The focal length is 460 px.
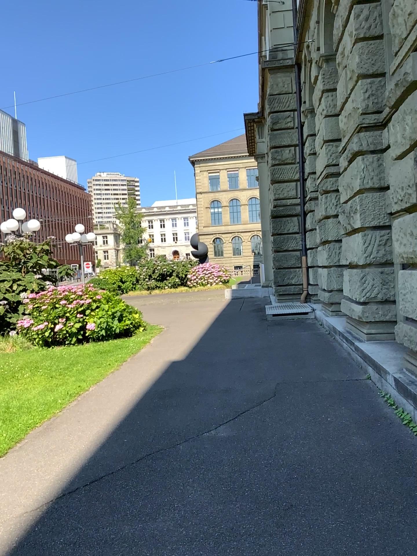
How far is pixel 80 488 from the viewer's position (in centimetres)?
320

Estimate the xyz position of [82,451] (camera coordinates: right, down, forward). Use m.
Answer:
(-1.04, 1.49, 3.84)

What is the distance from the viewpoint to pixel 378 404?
4.46 m

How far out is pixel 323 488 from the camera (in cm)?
296

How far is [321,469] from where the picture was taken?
323 cm

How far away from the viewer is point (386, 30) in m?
4.74

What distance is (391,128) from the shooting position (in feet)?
14.8

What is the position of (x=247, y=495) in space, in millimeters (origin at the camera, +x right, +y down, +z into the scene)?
(254, 1419, 2947)

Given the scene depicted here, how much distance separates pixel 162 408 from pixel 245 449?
1375 mm

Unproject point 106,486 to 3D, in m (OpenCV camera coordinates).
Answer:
(-0.70, 1.48, 3.20)

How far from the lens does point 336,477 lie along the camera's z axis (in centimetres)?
309

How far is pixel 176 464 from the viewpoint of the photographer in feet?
11.4

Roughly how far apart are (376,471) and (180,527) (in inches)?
54.9

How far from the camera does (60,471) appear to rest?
138 inches
